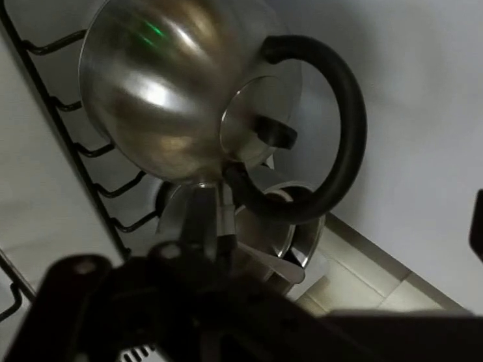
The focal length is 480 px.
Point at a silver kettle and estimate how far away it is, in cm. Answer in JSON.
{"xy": [189, 80], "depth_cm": 36.3}
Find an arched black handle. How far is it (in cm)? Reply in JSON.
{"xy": [284, 47], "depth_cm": 36.9}
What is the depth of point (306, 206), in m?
0.349
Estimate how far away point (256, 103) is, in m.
0.386
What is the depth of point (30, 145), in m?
0.439
